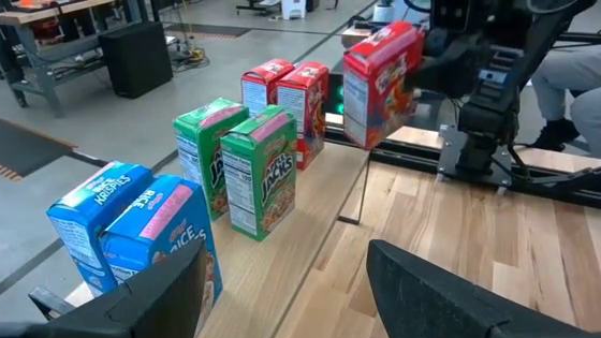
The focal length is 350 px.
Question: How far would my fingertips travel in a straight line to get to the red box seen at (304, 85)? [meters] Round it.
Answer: approx 0.34 m

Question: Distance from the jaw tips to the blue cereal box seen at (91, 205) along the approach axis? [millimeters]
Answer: 131 mm or so.

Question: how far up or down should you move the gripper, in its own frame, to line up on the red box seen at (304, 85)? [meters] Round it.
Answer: It's 0.04 m up in the gripper's frame.

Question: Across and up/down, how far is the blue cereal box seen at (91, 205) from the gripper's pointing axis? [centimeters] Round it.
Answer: Move 13 cm left and 3 cm down.

